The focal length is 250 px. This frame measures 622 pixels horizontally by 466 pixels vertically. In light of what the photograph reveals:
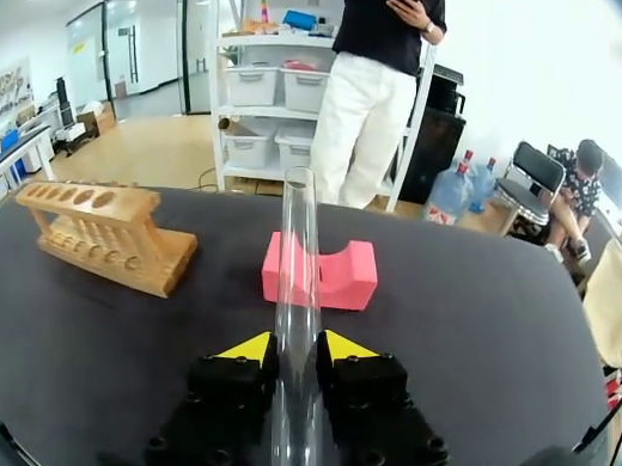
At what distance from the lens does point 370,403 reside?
6.5cm

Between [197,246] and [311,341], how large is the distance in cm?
17.3

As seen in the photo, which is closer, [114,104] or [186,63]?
[186,63]

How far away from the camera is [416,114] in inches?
46.58

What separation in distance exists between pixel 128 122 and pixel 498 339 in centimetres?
434.2

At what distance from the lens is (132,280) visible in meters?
0.178

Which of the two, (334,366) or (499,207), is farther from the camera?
(499,207)

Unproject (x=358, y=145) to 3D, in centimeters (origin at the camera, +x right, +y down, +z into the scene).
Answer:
(21.2, -39.5, 107.4)

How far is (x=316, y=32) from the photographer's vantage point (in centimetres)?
106.5

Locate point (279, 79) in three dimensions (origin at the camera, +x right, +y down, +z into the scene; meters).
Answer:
(-0.170, -0.855, 1.210)

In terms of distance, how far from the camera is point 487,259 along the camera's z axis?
266 millimetres

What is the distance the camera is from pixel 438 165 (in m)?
1.509

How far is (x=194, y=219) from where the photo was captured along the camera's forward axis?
0.861ft

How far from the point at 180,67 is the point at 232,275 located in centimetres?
361.5

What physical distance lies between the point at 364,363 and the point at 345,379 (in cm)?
1.2

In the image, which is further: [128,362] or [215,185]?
[215,185]

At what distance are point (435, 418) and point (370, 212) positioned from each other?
0.781 feet

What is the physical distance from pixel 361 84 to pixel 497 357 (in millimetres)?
931

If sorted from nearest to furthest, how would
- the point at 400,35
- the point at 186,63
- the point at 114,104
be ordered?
the point at 400,35
the point at 186,63
the point at 114,104

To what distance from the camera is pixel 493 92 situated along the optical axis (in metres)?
1.313

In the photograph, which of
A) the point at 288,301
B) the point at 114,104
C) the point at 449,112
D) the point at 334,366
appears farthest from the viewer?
the point at 114,104

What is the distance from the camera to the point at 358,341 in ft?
0.587

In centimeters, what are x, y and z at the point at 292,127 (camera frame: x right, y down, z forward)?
(-11.6, -68.3, 152.8)
